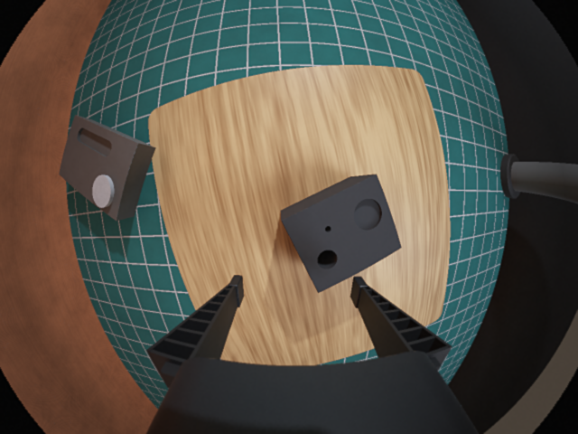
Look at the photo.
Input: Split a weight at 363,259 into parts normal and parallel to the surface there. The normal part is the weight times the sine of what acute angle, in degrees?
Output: 90 deg.
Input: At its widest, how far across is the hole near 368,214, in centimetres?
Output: 2.6 centimeters.
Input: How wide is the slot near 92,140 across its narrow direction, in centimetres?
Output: 2.0 centimeters.
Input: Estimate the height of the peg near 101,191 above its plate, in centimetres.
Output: 0.6 centimeters.
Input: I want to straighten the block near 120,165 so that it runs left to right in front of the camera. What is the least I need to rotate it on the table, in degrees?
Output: 25 deg.
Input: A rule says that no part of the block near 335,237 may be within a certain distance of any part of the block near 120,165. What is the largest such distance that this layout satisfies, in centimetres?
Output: 17.3 centimeters.
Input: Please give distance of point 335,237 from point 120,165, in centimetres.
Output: 23.8 centimeters.
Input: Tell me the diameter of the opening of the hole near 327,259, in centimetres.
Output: 1.7 centimeters.
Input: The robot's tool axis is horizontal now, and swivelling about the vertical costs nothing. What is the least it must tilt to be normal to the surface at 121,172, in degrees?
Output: 90 deg.
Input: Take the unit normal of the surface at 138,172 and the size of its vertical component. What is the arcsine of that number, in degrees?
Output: 0 deg.
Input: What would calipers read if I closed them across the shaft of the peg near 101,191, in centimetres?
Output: 3.8 centimeters.
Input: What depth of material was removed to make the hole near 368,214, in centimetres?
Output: 0.4 centimeters.
